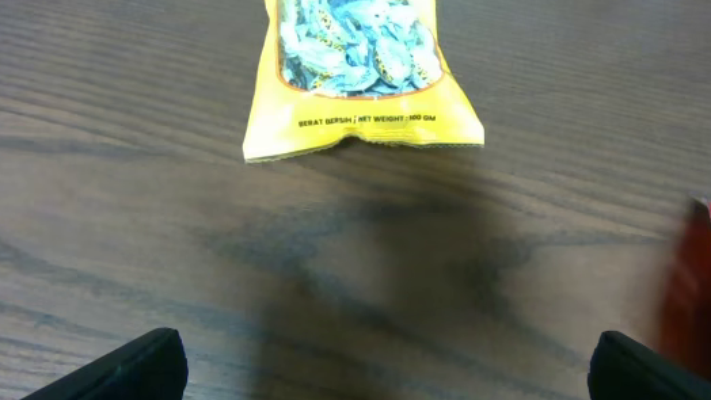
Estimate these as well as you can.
**Where in the image can you see a scale? Format: JSON**
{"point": null}

**Give the pixel coordinates of a yellow seed packet. Format: JSON**
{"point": [353, 46]}

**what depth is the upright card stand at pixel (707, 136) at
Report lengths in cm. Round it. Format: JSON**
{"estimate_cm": null}

